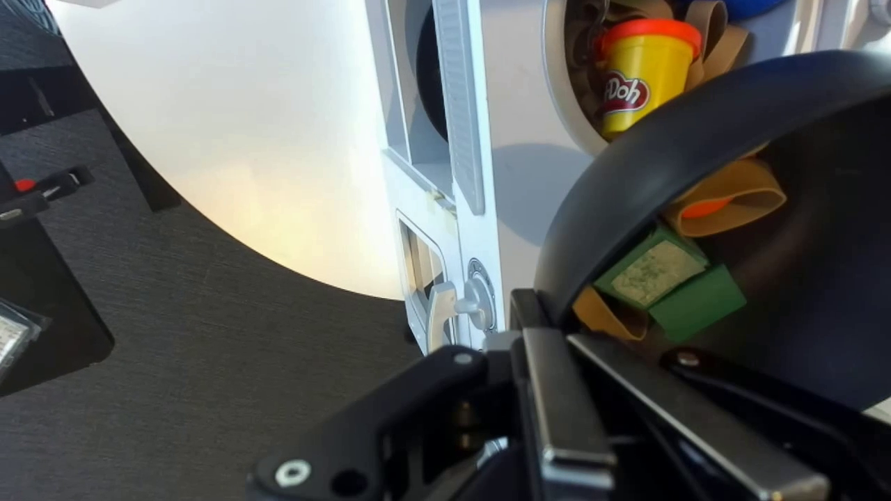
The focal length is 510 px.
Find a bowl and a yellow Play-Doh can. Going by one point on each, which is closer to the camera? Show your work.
Bowl: pixel (643, 163), depth ≈ 12.7 cm
Yellow Play-Doh can: pixel (648, 76), depth ≈ 26.2 cm
Depths: 12.7 < 26.2
Closer to the camera: bowl
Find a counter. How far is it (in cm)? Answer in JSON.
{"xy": [526, 105], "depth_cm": 25.1}
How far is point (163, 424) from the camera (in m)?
1.553
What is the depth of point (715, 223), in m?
0.167
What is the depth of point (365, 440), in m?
0.086
